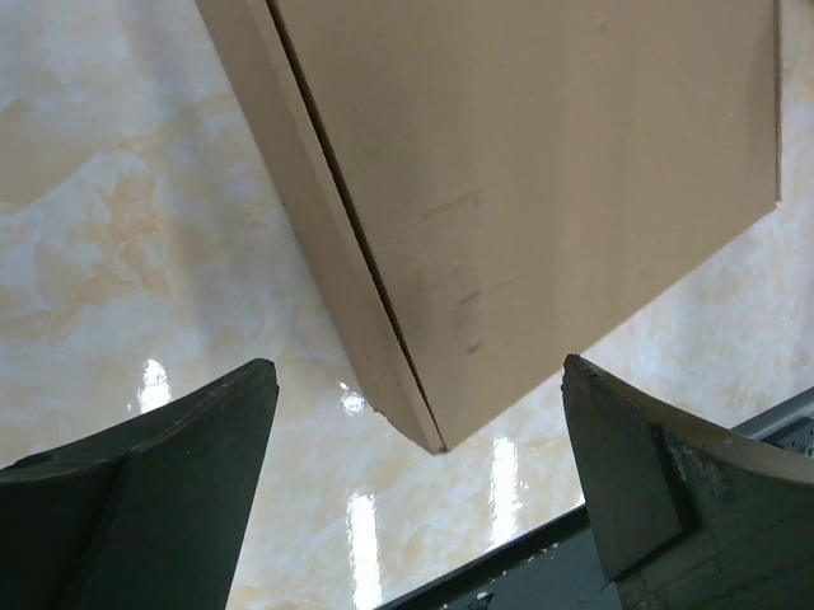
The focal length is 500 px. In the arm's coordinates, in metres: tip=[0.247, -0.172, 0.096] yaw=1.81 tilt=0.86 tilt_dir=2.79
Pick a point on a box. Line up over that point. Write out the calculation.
Box: pixel (499, 172)
Going straight down, the gripper lands at: (365, 344)
Offset right in the image ≈ 0.049 m
Offset up in the image ≈ 0.060 m
Image right, in the arm's axes = (cos(yaw), sin(yaw)) = (cos(1.81), sin(1.81)) = (-0.237, 0.972)
Image up, in the arm's axes = (-sin(yaw), cos(yaw)) = (-0.972, -0.237)
Move = offset right * image right + offset up * image up = 0.049 * (-0.237, 0.972) + 0.060 * (-0.972, -0.237) = (-0.070, 0.033) m
Target = tip + move = (0.247, -0.172) + (-0.070, 0.033) = (0.177, -0.139) m
Length of the move = sqrt((-0.070)^2 + 0.033^2) = 0.077 m
Lined up before moving (within 0.02 m)? 0.077 >= 0.02, so no
